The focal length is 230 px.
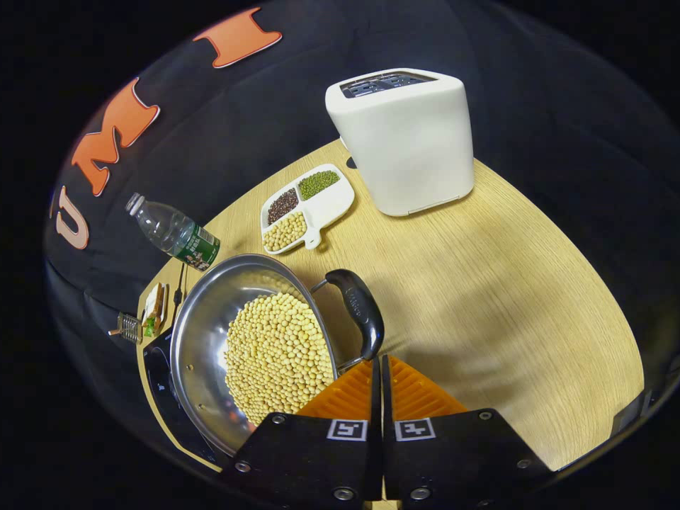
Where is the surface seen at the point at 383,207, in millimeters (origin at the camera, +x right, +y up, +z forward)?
(46, 58, 244)

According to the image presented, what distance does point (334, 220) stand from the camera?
0.285 metres

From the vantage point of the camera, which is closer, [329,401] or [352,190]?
[329,401]

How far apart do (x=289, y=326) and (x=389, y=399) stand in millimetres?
156

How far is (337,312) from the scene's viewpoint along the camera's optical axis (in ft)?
0.721

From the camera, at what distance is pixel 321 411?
75 millimetres

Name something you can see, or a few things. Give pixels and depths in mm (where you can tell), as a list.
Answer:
- light wooden table (489, 283)
- black glass induction cooktop (160, 386)
- black curved pot handle (360, 309)
- small plate (154, 309)
- shiny steel round pot (206, 333): 260 mm

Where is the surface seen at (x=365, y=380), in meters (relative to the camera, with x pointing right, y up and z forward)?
(0.011, -0.071, 0.101)

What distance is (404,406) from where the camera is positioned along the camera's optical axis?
7.5cm

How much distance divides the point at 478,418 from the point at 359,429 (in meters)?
0.042

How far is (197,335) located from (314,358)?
18.4 centimetres

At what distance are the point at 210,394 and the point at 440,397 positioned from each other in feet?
0.952

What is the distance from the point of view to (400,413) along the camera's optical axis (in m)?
0.070

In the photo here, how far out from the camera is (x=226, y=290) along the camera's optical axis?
0.871 ft

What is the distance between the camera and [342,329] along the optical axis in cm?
20.6

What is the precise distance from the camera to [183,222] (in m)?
0.254

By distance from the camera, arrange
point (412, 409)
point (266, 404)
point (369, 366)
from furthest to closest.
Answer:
point (266, 404)
point (369, 366)
point (412, 409)

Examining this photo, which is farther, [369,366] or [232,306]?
[232,306]
